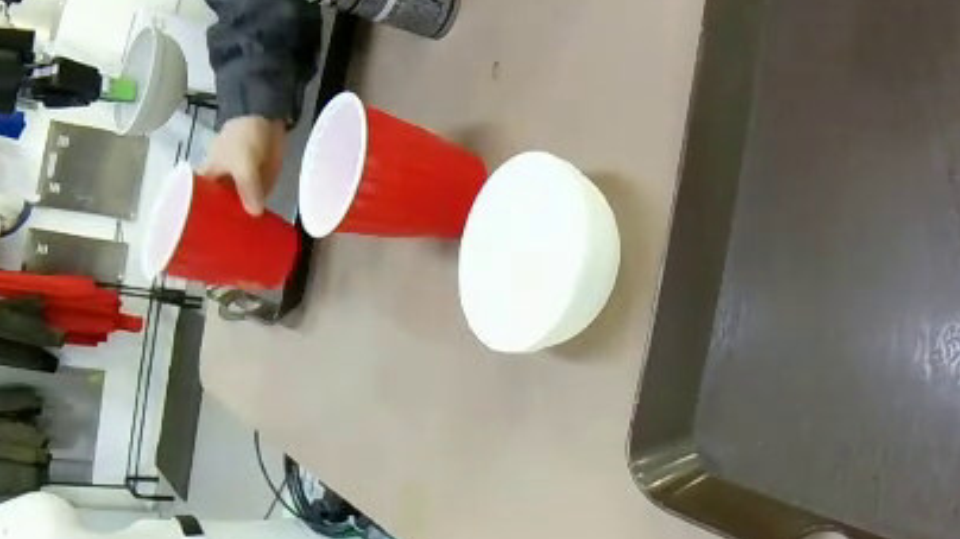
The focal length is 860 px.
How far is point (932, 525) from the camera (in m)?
0.30
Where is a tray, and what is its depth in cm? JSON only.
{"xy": [939, 345], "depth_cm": 30.8}
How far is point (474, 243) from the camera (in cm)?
50.3
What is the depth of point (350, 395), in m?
0.73
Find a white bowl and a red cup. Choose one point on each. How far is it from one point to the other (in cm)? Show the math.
White bowl: pixel (538, 262), depth ≈ 45.2 cm
Red cup: pixel (381, 174), depth ≈ 52.6 cm
Difference across the image ≈ 11.1 cm
Depth difference = 52.6 - 45.2 = 7.4 cm
Total distance = √(difference across the image² + depth difference²) = √(11.1² + 7.4²) = 13.3 cm
